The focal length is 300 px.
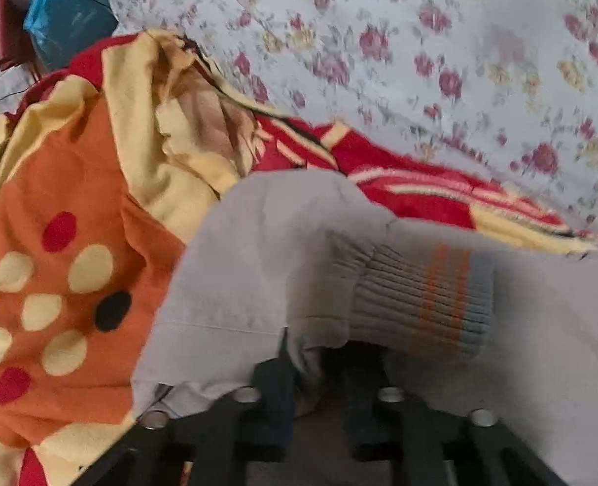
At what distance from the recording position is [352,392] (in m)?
0.079

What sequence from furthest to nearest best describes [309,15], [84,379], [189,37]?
[189,37] > [309,15] > [84,379]

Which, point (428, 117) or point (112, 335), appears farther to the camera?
point (428, 117)

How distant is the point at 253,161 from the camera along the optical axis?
0.246 m

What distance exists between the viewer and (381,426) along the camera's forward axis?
0.219ft

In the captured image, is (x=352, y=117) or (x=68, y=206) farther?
(x=352, y=117)

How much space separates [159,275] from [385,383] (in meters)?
0.159

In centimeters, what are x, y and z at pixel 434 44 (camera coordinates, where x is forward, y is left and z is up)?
(18.2, -10.1, 15.7)

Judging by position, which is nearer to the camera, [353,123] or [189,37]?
[353,123]

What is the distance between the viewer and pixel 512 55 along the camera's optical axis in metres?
0.155

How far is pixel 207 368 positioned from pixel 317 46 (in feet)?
0.821

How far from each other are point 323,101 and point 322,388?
22.4cm

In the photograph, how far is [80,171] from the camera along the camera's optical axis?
0.182 metres

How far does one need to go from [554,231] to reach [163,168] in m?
0.296

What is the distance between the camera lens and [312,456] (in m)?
0.090

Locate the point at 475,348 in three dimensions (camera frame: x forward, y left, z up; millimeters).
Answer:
(86, -60, -35)

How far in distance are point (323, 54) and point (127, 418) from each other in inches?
11.32

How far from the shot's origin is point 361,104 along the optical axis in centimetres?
22.7

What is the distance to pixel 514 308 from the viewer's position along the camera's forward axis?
112mm

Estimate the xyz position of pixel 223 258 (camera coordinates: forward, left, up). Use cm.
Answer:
(13.2, 3.4, -0.7)

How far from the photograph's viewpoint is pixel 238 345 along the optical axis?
0.110m

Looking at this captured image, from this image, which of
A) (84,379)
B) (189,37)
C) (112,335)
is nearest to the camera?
(84,379)

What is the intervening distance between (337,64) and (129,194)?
0.626 feet
